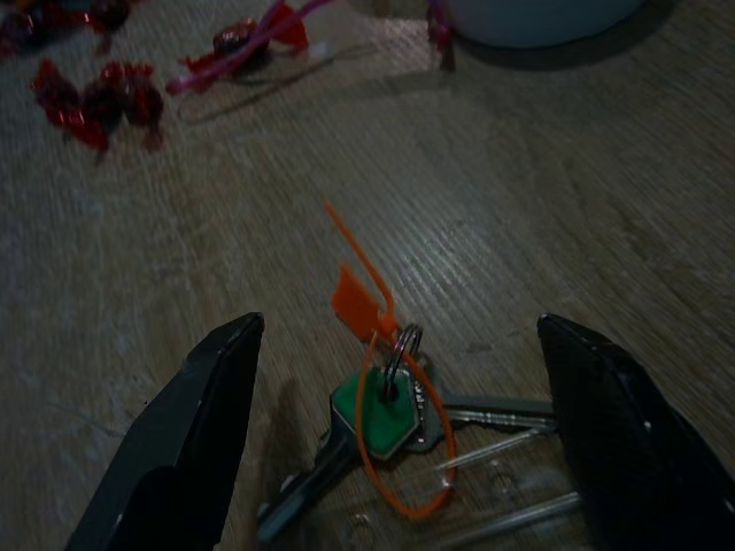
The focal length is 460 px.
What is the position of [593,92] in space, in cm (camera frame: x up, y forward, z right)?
(6.3, 15.1, 7.6)

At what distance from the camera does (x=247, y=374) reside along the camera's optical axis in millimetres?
96

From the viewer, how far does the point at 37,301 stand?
0.164m

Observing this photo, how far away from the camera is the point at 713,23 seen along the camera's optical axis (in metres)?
0.152

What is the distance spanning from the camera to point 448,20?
0.174 m

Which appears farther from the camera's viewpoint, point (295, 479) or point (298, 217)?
point (298, 217)

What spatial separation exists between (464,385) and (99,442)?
105 mm

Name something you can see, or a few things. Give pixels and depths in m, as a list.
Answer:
- keys (391, 412): 0.112 m

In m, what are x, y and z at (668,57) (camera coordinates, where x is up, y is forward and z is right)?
(0.074, 0.150, 0.101)

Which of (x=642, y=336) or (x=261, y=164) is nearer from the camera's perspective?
(x=642, y=336)

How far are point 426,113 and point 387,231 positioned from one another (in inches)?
2.05

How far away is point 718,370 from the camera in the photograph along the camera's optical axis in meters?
0.105

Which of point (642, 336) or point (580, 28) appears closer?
point (642, 336)

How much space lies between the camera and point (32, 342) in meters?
0.155

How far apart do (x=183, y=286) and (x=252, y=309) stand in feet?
0.094

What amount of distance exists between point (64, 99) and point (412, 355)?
0.215 meters

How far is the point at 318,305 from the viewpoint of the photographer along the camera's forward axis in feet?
0.453

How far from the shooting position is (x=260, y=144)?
180mm
